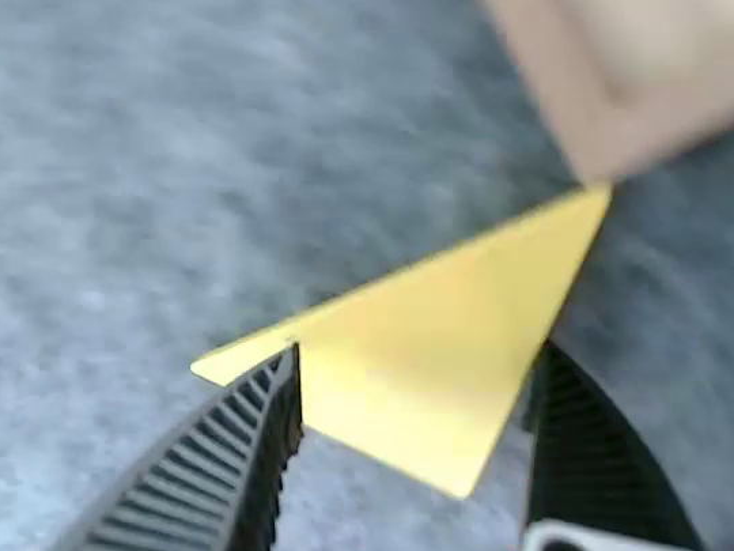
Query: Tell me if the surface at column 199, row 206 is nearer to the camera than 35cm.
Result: Yes.
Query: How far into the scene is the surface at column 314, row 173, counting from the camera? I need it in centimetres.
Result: 14.5cm from the camera.
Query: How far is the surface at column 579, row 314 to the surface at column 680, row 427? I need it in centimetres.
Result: roughly 3.6cm
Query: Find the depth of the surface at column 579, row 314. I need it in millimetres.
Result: Depth: 145mm.
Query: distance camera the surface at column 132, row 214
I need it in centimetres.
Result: Close to 15.2cm.
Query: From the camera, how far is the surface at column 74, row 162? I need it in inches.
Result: Roughly 5.9in.
